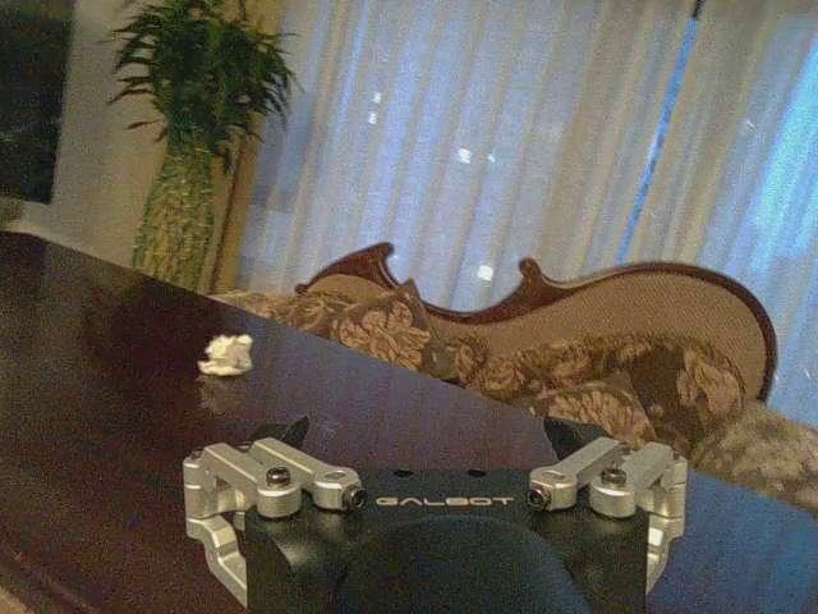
the wad, width
[centimetres] Tell me briefly.
Answer:
Best guess: 4.3 centimeters.
Please report the distance between the lens and the wad. [centimetres] Tell me briefly.
Answer:
45.6 centimeters, roughly.
